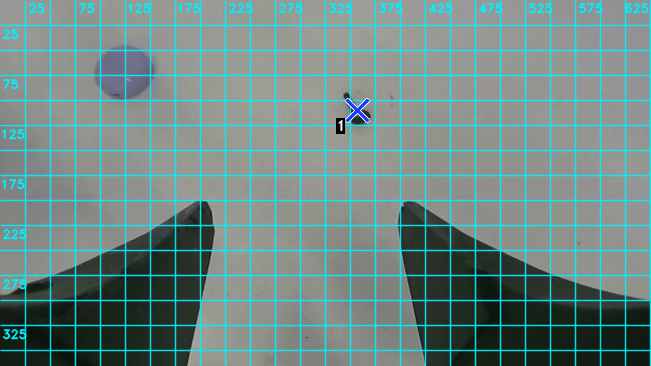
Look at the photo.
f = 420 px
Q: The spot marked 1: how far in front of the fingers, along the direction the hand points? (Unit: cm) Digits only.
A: 16.1
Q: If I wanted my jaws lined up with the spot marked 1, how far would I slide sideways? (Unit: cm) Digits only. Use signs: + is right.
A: 3.8
